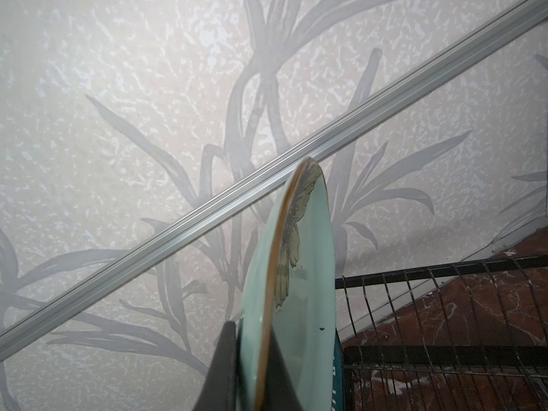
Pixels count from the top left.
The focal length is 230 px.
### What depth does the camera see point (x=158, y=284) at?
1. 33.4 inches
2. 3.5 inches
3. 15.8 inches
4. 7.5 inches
3. 15.8 inches

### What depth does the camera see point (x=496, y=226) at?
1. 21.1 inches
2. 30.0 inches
1. 21.1 inches

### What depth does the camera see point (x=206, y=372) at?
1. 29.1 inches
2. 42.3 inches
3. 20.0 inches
3. 20.0 inches

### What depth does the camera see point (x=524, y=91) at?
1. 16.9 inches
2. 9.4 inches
1. 16.9 inches

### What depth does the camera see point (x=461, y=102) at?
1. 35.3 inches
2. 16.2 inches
2. 16.2 inches

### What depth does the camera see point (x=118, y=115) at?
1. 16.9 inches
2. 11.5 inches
2. 11.5 inches

